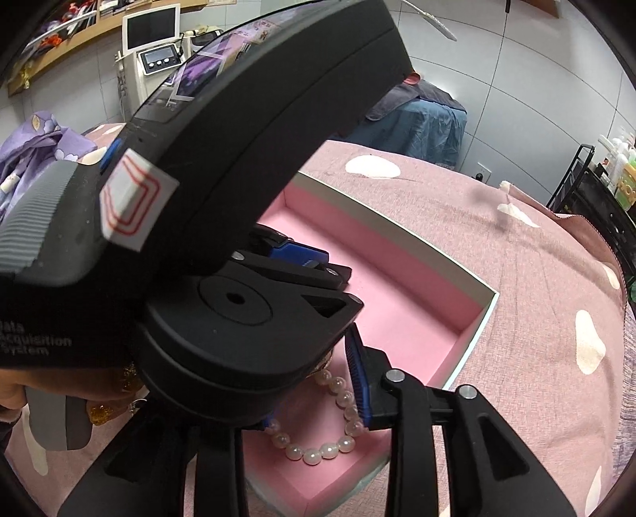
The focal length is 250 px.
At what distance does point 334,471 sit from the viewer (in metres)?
0.10

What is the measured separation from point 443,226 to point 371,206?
7.4 cm

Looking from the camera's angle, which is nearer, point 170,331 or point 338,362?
point 170,331

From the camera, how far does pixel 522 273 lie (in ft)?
0.56

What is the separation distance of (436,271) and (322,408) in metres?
0.11

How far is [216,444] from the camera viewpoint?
1.85 inches

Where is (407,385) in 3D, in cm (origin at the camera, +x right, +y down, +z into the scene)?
(3.0, 4.0, 7.2)

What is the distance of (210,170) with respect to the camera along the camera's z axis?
0.03 metres

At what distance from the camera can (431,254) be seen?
0.445 feet

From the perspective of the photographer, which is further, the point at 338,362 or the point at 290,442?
the point at 338,362

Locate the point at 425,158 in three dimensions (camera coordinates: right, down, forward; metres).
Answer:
(0.370, -0.375, 0.716)

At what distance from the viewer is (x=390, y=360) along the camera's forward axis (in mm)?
139

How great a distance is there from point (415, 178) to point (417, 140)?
507mm

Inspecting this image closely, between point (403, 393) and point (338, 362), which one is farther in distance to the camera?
point (338, 362)

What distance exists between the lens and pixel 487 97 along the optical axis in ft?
2.32

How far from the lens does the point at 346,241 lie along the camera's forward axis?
19.3 cm

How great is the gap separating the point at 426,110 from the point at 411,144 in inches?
4.98

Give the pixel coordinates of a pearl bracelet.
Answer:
(318, 449)
